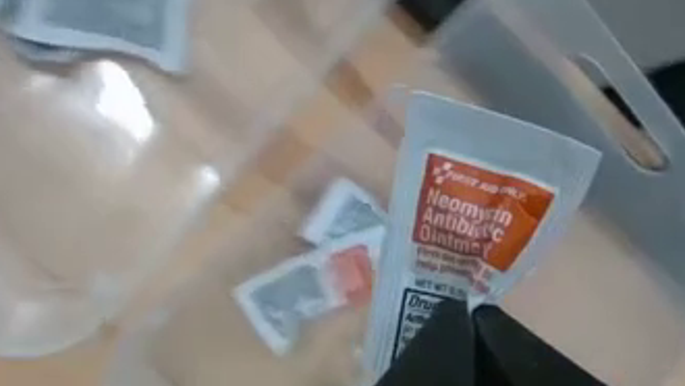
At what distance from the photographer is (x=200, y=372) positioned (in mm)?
253

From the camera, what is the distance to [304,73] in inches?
10.87

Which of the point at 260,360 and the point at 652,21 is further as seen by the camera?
the point at 652,21

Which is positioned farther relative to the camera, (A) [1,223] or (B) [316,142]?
(B) [316,142]

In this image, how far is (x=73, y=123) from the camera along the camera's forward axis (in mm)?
250

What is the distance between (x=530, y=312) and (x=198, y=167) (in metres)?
0.151

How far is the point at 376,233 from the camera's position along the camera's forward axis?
0.890 ft

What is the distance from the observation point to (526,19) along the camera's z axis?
0.758 feet

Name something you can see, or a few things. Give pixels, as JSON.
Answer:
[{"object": "white ointment packet", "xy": [466, 243]}]

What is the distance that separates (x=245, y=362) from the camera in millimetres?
257

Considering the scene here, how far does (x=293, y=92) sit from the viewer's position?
27.4 cm

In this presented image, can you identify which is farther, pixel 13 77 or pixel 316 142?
pixel 316 142

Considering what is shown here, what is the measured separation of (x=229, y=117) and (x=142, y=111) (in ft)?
0.104

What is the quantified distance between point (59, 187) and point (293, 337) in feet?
0.328

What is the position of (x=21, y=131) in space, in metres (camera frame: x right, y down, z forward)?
(-0.111, -0.021, 0.245)

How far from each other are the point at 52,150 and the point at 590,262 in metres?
0.223

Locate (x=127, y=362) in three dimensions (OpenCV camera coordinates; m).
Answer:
(-0.077, 0.061, 0.248)

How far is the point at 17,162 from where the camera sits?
9.61 inches
